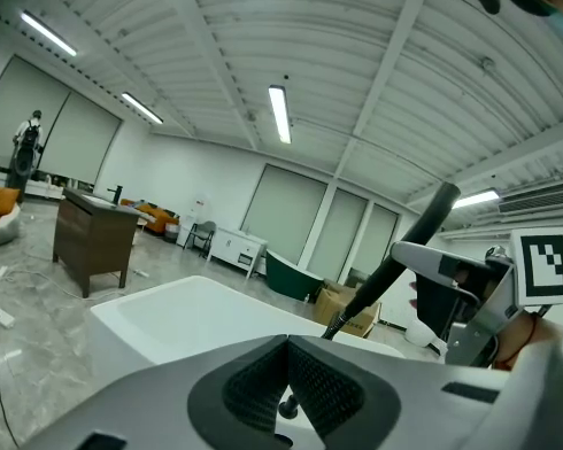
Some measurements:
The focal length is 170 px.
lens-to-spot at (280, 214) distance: 4.11 metres
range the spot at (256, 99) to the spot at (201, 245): 3.27 metres
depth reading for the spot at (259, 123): 3.33 metres
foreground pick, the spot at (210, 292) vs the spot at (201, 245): The spot at (210, 292)
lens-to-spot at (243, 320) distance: 0.92 metres
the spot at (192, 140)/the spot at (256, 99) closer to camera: The spot at (256, 99)
